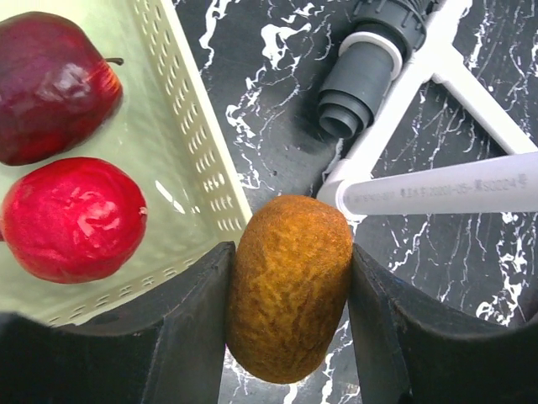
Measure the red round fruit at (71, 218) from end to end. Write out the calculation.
Actual span: about 7.1 cm
Edge pixels: (18, 180), (128, 259)
Span in the image = sqrt((128 - 18)^2 + (259 - 180)^2) = 135 px
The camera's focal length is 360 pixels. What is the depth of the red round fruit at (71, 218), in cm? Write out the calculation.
Distance from the camera = focal length * actual span / span in the image = 360 * 7.1 / 135 = 18.9 cm
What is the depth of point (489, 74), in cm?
41.2
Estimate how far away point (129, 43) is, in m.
0.265
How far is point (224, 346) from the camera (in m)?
0.122
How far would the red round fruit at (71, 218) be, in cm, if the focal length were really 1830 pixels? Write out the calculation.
Distance from the camera = focal length * actual span / span in the image = 1830 * 7.1 / 135 = 96.2 cm
